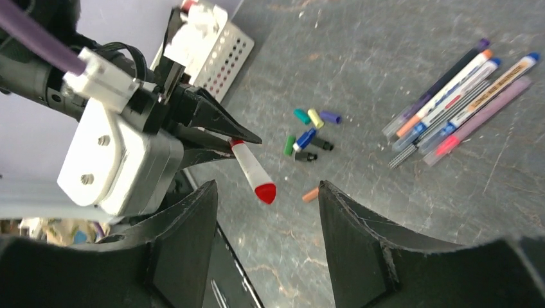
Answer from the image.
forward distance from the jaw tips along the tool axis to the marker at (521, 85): 0.137 m
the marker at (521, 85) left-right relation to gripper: right
